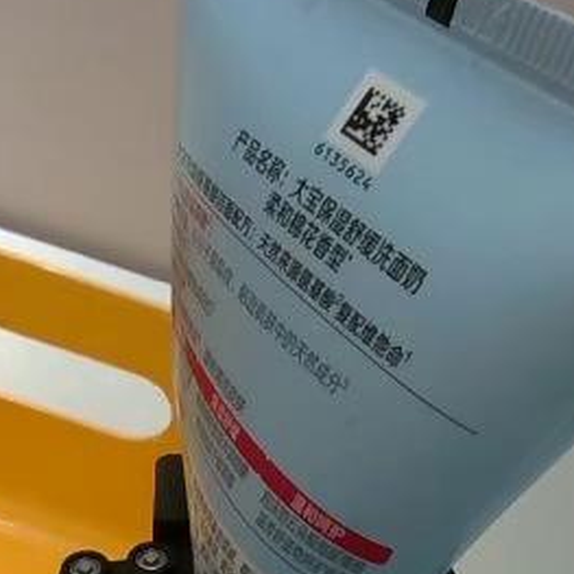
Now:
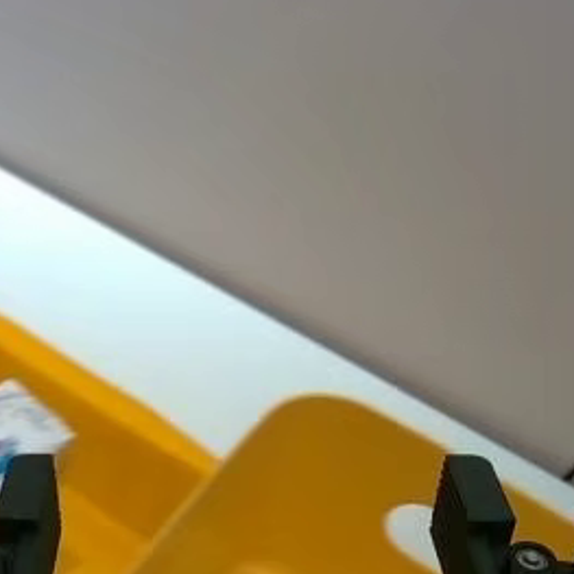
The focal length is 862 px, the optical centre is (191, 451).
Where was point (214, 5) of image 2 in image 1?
out of view
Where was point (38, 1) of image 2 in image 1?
out of view
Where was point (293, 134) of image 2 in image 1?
out of view
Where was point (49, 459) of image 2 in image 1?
out of view
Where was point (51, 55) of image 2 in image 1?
out of view
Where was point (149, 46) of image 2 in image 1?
out of view
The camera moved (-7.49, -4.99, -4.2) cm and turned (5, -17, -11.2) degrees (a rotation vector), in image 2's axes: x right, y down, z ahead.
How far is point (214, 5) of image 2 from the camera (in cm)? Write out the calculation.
In image 1: out of view, so can't triangulate
Depth by eye: about 40.7 cm
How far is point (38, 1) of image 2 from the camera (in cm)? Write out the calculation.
In image 1: out of view, so can't triangulate
Depth by eye: about 46.4 cm
